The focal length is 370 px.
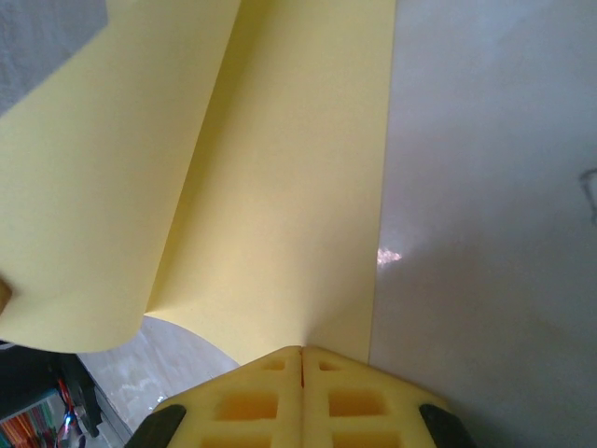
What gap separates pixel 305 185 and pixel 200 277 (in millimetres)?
62

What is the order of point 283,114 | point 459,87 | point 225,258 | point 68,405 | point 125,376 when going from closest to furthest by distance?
point 459,87, point 283,114, point 225,258, point 125,376, point 68,405

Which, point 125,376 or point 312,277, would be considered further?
point 125,376

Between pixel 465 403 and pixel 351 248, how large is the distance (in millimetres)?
35

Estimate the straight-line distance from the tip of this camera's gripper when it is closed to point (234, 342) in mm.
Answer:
32

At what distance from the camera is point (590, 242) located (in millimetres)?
46

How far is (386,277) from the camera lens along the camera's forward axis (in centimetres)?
7.0

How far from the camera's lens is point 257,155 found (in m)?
0.086

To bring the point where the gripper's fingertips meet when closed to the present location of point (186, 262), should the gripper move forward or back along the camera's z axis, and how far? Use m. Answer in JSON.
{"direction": "forward", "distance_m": 0.033}

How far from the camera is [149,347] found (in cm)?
18.2

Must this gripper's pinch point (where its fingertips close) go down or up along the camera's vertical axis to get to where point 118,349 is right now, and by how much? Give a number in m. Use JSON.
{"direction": "down", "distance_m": 0.041}

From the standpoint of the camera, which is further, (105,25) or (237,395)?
(105,25)

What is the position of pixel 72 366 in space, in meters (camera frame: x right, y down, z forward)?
(-0.215, 0.132, 0.345)

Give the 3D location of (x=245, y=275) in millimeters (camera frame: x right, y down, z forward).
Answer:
(-15, 13, 103)

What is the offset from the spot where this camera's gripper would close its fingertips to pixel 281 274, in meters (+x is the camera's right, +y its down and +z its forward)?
(-0.005, -0.024, -0.001)

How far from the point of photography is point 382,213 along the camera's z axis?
0.067m

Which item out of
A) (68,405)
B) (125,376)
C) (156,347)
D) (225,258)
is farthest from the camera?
(68,405)

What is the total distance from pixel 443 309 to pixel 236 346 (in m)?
0.075

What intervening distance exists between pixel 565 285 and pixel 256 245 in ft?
0.217

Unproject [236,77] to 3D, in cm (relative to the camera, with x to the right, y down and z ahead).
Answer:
(-1.4, -3.4, 8.3)

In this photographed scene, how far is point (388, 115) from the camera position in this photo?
0.200ft

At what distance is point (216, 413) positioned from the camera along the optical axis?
6.4 centimetres

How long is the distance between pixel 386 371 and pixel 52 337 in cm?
8.6

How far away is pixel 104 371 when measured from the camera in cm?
27.1

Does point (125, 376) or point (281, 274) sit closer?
point (281, 274)

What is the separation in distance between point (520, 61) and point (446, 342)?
0.045m

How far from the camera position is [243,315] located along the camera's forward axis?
0.109m
